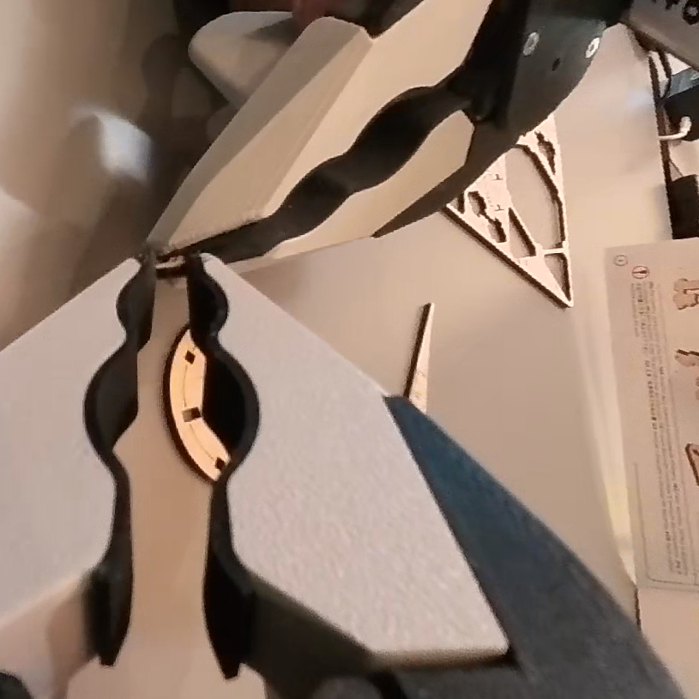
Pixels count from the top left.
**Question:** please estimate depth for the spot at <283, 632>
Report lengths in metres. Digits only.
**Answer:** 0.071

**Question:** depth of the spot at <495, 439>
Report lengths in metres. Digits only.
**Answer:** 0.317

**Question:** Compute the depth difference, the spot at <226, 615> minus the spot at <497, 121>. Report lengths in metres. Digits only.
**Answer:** -0.138

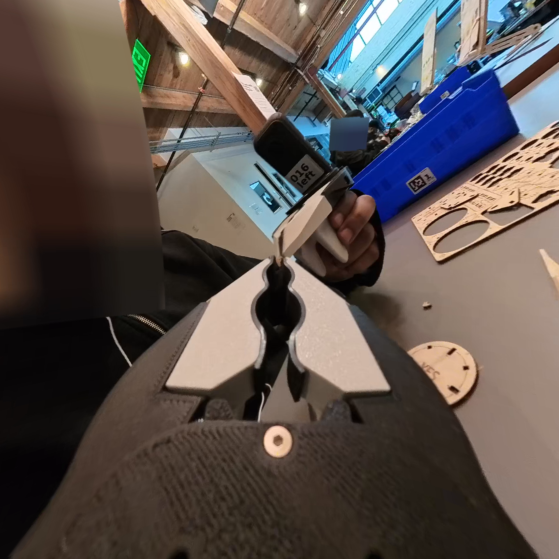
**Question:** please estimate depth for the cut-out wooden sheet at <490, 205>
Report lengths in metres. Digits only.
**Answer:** 0.256

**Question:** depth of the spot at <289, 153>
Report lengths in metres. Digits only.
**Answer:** 0.253

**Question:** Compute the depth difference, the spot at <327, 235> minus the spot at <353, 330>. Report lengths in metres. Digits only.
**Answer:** 0.108

